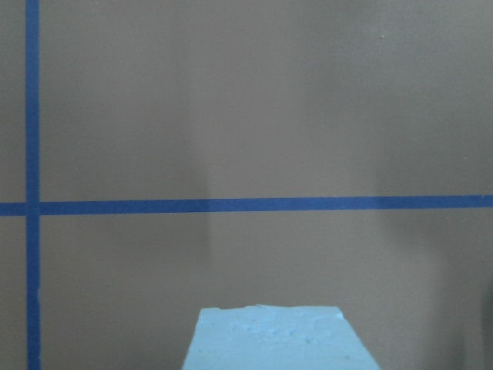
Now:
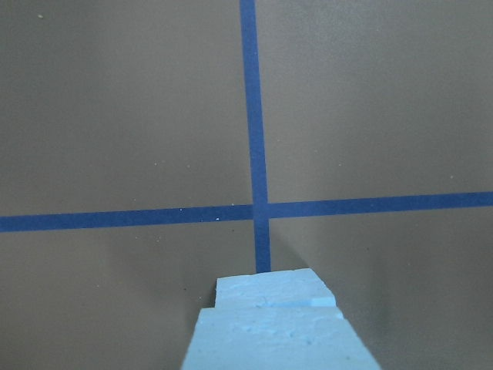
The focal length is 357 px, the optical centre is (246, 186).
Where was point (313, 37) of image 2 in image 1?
out of view
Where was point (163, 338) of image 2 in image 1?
[434, 311]
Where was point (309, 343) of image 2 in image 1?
moved
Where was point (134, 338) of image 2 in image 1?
[411, 310]
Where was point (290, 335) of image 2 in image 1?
moved
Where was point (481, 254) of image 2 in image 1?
out of view
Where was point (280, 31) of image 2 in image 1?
out of view
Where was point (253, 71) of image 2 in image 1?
out of view
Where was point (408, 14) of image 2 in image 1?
out of view
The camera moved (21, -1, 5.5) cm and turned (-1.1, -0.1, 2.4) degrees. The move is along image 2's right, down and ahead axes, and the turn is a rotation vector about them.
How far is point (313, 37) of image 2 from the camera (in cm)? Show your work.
Same point in image 1: out of view, so can't triangulate
Depth by eye ≈ 23.6 cm
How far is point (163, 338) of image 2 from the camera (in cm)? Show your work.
Same point in image 1: (434, 311)
Lens distortion: small
With the camera's turn undone = (434, 311) rotated by (1.1, 0.1, -2.4) degrees = (439, 296)
Parallax in x = 439 − 163 = 276 px
Pixels from centre = 439 − 246 = 193 px
Depth = (focal length × move right − pixels from centre × move ahead) / parallax = (357 × 21 − 193 × 5.5) / 276 = (7497 − 1061.5) / 276 = 6435.5 / 276 = 23.3 cm
